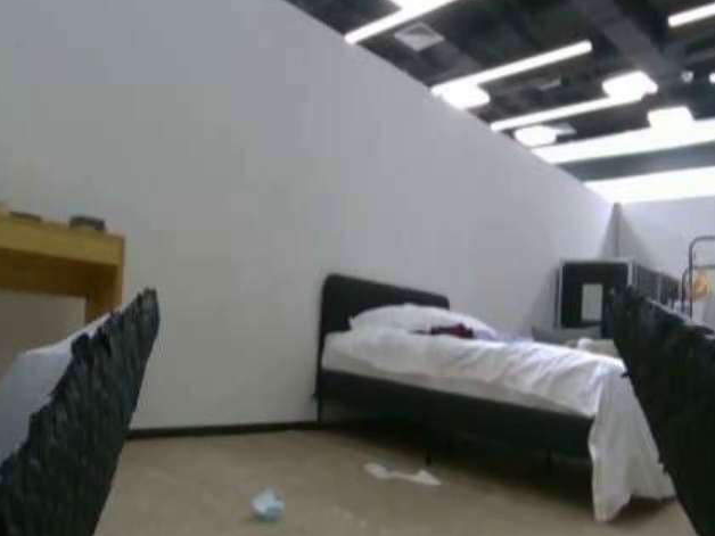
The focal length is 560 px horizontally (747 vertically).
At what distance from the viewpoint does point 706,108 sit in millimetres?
7957

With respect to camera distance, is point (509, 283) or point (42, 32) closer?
point (42, 32)

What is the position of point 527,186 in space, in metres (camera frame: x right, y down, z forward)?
(1.725, -0.621, 5.736)

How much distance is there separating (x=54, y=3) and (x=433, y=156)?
2904 mm

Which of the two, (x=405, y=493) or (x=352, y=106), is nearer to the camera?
(x=405, y=493)

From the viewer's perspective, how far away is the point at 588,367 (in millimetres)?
2492

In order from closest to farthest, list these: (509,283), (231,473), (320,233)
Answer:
(231,473) → (320,233) → (509,283)

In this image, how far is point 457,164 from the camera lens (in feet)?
16.14

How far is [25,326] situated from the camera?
2578 mm

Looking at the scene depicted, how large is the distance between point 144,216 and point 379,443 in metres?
1.75

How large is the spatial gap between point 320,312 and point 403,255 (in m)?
0.91

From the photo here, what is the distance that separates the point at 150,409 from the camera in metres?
2.94

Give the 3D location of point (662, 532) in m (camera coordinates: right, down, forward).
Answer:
(1.265, 0.827, 2.287)

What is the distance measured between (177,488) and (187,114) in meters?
1.67

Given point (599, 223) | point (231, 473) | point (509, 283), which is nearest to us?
point (231, 473)

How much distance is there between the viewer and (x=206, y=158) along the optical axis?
3.25 meters

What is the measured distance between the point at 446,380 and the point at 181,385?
4.882 feet

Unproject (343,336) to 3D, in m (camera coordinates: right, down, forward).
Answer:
(-0.100, 0.345, 3.713)

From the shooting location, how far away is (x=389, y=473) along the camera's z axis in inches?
109.19

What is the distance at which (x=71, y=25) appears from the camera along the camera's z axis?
2746 millimetres

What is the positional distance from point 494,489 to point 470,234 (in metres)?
2.60

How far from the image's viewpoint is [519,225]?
18.460ft

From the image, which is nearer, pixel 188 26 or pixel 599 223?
pixel 188 26
